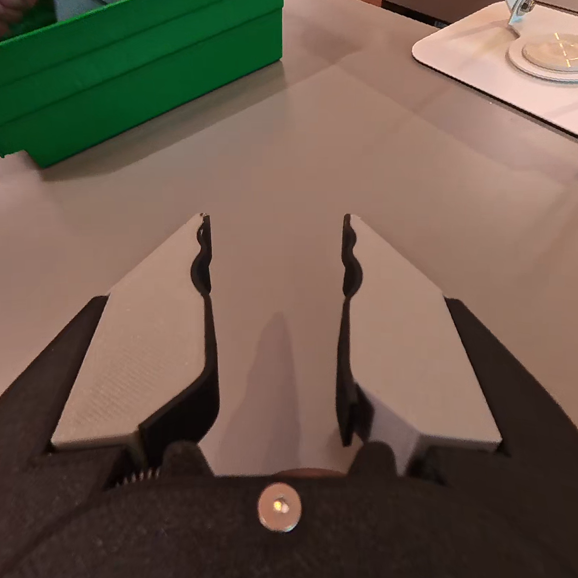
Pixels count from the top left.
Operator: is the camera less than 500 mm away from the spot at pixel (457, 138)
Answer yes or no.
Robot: yes
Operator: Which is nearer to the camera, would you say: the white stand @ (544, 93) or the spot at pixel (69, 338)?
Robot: the spot at pixel (69, 338)
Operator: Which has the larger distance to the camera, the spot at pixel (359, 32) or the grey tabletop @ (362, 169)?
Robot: the spot at pixel (359, 32)
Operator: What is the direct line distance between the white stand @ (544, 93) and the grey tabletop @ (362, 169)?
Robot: approx. 177 mm
